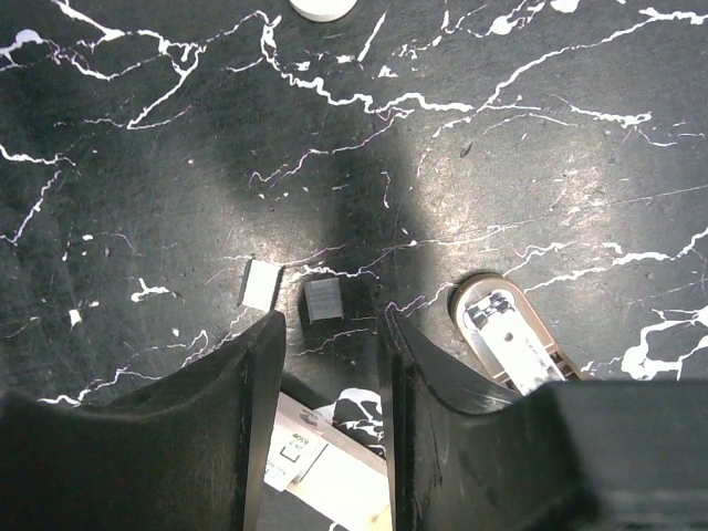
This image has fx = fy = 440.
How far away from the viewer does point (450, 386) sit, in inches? roughly 3.1 inches
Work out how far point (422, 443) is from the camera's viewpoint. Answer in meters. roughly 0.066 meters
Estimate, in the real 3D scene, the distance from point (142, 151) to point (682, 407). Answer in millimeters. roughly 176 millimeters
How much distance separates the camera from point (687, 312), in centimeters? roughly 16.1 centimeters
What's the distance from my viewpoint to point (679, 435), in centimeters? roughly 3.2 centimeters
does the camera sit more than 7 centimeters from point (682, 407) no
